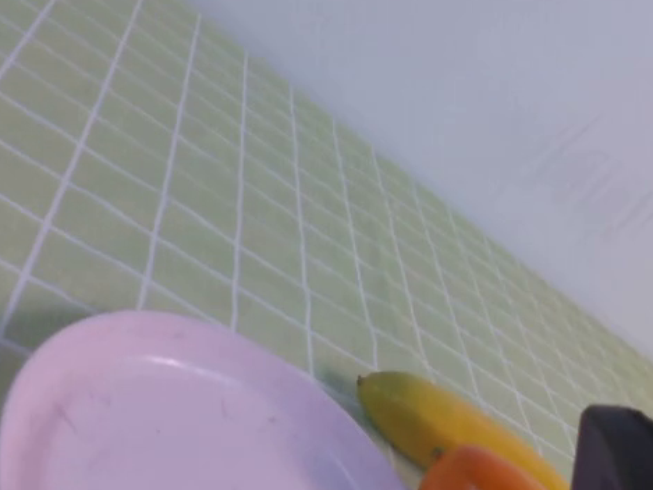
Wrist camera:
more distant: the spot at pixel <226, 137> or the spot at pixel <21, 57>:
spot at pixel <226, 137>
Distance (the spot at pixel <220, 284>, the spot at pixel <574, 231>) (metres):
0.514
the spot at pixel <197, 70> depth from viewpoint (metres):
0.618
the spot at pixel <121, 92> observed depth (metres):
0.507
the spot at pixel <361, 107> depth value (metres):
0.766
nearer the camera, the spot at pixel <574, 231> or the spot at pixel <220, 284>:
spot at pixel <220, 284>
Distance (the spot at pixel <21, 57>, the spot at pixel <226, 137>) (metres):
0.147
